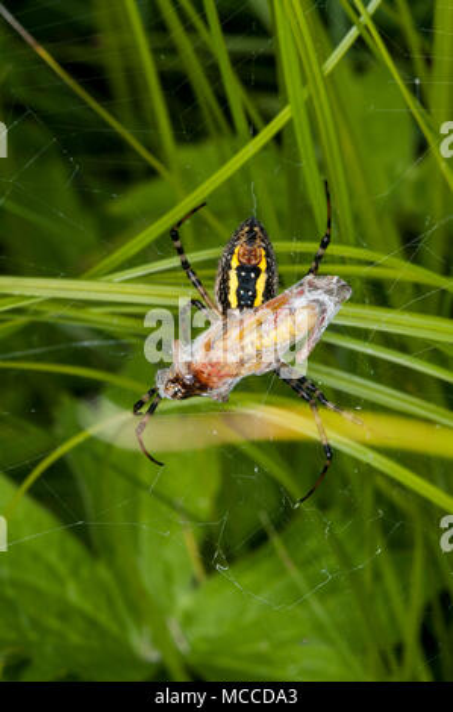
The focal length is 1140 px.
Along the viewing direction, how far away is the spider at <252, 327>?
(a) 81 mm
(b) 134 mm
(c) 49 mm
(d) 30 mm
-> (b)
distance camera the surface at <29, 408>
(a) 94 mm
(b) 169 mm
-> (b)
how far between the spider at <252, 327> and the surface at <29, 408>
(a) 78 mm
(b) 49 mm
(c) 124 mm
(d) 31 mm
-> (b)
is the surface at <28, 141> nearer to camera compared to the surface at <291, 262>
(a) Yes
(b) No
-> (b)
